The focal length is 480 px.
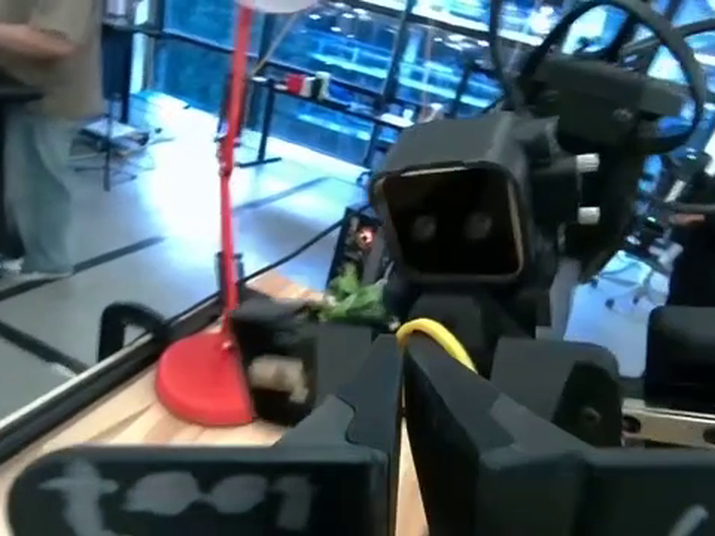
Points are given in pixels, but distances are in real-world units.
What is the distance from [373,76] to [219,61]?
5.648 feet

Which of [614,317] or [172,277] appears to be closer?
[172,277]

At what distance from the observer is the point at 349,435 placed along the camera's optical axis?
0.204 feet

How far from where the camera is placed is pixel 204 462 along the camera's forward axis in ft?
0.113

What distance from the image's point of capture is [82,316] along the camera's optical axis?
204.3cm

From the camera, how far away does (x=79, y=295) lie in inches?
85.44

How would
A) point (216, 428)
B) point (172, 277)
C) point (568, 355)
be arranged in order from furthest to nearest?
point (172, 277) → point (216, 428) → point (568, 355)

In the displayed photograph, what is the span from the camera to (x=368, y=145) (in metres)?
5.228

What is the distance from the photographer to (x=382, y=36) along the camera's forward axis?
447.6 centimetres

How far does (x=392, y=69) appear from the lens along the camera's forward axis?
452.0cm

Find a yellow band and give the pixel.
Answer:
(443,335)

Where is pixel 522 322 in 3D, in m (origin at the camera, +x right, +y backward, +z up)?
(0.056, -0.164, -0.019)

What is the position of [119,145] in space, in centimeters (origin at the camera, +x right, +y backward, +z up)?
(-210.6, -428.2, 108.9)

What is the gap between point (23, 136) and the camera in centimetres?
184.4

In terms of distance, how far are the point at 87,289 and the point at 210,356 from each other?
77.83 inches

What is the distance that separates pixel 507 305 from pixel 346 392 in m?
0.104

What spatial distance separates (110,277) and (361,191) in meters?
3.070

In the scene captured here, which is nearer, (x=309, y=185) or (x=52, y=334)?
(x=52, y=334)
